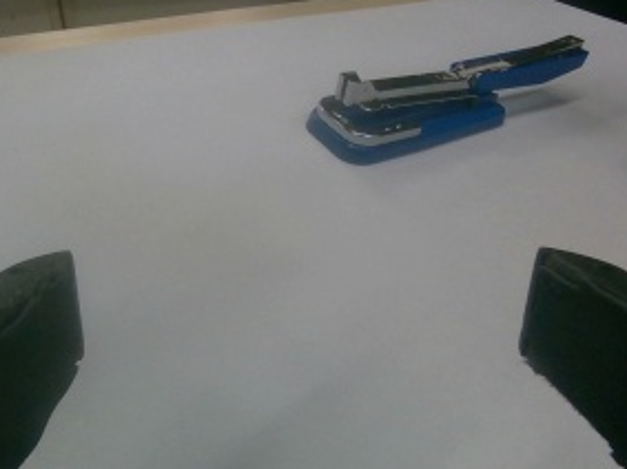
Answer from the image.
I'd like the distance from the camera to the stapler at (435, 100).
[A] 71 mm
[B] 148 mm
[C] 309 mm
[D] 644 mm
Answer: C
What distance separates point (379, 129) from the camera?
[A] 284 mm
[B] 131 mm
Answer: A
Camera distance of point (395, 173)?
[A] 1003 mm
[B] 149 mm
[C] 531 mm
[D] 281 mm
Answer: D
please estimate depth for point (207, 348)
[A] 356 mm
[B] 174 mm
Answer: B
